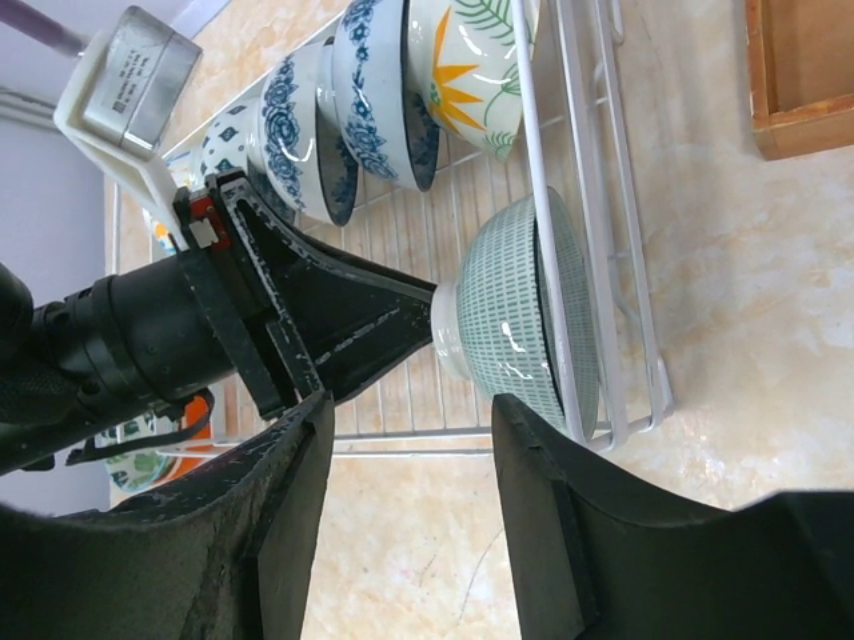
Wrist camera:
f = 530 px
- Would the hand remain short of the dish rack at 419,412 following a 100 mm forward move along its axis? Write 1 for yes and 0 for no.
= 1
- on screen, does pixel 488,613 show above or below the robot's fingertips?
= below
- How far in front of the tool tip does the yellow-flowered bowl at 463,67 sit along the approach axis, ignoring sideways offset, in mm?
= 157
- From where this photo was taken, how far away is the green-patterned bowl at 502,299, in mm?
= 196
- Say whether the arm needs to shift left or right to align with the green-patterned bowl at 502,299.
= right
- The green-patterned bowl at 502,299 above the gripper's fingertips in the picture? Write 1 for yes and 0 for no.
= 1
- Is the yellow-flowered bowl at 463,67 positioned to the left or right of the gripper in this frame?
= right
